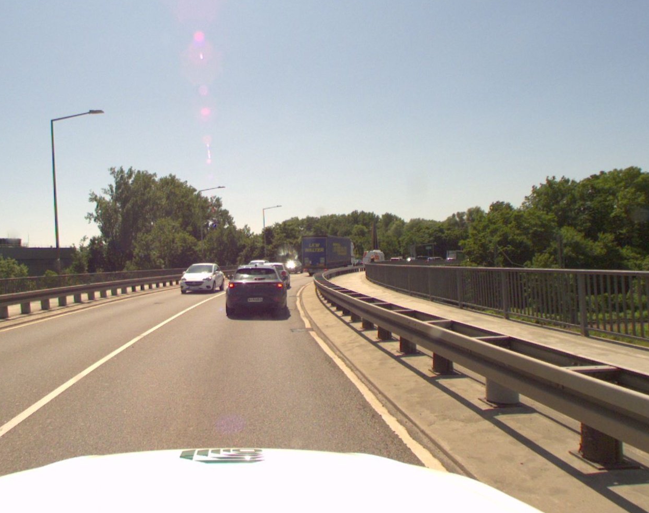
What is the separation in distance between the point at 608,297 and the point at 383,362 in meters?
3.28

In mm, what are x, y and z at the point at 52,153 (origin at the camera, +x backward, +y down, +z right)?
(-21937, -4871, -12943)

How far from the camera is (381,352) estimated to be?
7812 mm

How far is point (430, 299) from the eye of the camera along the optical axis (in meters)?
15.6

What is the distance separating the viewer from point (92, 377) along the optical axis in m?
6.16

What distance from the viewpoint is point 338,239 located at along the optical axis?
56048 millimetres

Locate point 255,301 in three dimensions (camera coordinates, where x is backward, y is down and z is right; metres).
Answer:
(-13.19, 1.16, -1.89)

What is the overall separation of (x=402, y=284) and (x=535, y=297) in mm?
9369

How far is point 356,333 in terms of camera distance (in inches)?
385

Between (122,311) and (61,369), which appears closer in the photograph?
(61,369)

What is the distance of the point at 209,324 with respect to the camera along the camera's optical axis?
11907 millimetres

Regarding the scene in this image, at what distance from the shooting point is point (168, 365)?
284 inches

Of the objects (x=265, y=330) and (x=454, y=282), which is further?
(x=454, y=282)

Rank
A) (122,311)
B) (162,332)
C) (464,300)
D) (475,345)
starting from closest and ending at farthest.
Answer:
(475,345), (162,332), (464,300), (122,311)

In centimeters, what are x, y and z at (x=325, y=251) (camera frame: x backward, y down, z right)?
(-4997, -54, -25)

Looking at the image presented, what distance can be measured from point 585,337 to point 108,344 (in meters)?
7.66

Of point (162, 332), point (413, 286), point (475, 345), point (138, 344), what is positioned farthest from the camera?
point (413, 286)

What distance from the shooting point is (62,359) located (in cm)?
741

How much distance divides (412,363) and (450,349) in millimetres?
1605

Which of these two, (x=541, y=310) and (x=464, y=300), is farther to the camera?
(x=464, y=300)

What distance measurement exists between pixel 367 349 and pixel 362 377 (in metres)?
1.57

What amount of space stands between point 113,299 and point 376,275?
1279 centimetres

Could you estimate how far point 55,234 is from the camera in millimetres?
21993
